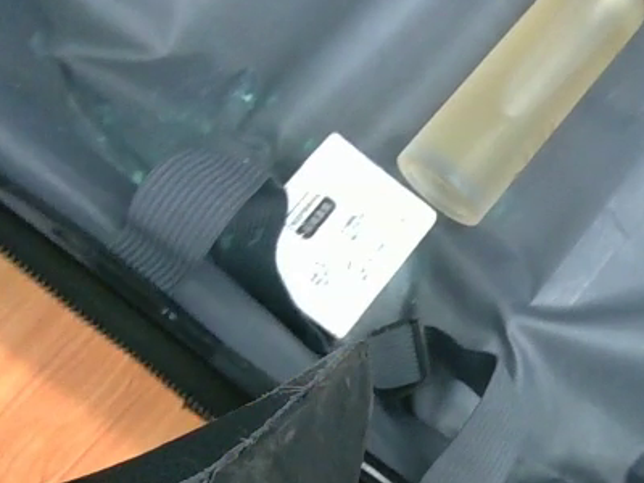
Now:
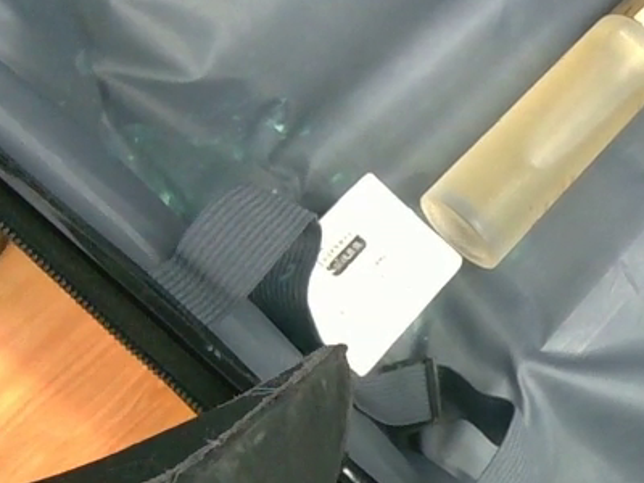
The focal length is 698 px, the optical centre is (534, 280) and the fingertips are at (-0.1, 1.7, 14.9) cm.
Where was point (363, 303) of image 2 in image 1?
[337, 265]
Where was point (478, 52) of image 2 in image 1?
[447, 4]
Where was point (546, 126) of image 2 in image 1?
[521, 75]
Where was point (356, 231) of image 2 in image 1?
[324, 192]
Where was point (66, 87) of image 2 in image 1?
[23, 70]
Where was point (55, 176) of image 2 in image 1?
[19, 164]
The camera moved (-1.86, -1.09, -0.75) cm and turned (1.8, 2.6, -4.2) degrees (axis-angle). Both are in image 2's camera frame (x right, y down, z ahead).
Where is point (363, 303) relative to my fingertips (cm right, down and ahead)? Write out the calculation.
In image 1: (337, 265)
Lens distortion: small
Without the rotation = (337, 265) rotated by (-1.8, -2.6, 4.2) degrees = (303, 271)
Parallax in x = 303 - 363 = -60 px
Pixels from centre = 303 - 534 = -231 px
Depth = (focal length × move right - pixels from centre × move ahead) / parallax = (698 × (-1.86) - (-231) × (-0.75)) / (-60) = (-1298.28 - 173.25) / (-60) = -1471.53 / (-60) = 24.5 cm
Right of the camera = (x - centre x) × depth / focal length = (363 - 534) × 24.5 / 698 = -6.0 cm
Down from the camera = (y - centre y) × depth / focal length = (303 - 280) × 24.5 / 698 = 0.8 cm
Offset = (right, down, depth) - fingertips = (-6.0, 0.8, 24.5) - (-0.1, 1.7, 14.9) = (-5.9, -0.9, 9.6) cm
Is that point where the fingertips would close? no
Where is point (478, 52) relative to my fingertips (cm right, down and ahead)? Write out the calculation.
In image 1: (447, 4)
Lens distortion: small
Without the rotation = (447, 4) rotated by (-1.8, -2.6, 4.2) degrees = (435, 21)
Parallax in x = 435 - 478 = -43 px
Pixels from centre = 435 - 534 = -99 px
Depth = (focal length × move right - pixels from centre × move ahead) / parallax = (698 × (-1.86) - (-99) × (-0.75)) / (-43) = (-1298.28 - 74.25) / (-43) = -1372.53 / (-43) = 31.9 cm
Right of the camera = (x - centre x) × depth / focal length = (478 - 534) × 31.9 / 698 = -2.6 cm
Down from the camera = (y - centre y) × depth / focal length = (52 - 280) × 31.9 / 698 = -10.4 cm
Offset = (right, down, depth) - fingertips = (-2.6, -10.4, 31.9) - (-0.1, 1.7, 14.9) = (-2.5, -12.1, 17.0) cm
Is that point where the fingertips would close? no
